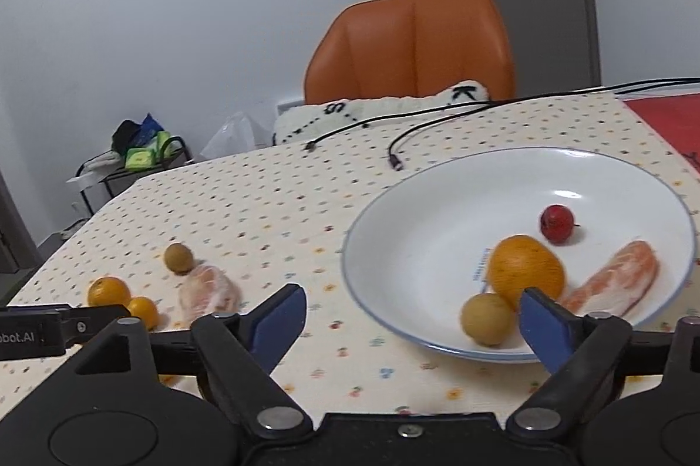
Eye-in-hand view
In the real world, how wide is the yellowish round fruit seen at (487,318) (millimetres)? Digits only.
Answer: 28
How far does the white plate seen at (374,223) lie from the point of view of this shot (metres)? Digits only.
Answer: 0.290
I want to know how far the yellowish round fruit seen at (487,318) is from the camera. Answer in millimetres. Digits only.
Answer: 200
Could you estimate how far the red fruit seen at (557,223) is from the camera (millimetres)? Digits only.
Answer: 268
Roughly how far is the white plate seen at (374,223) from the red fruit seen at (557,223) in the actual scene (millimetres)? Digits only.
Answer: 119
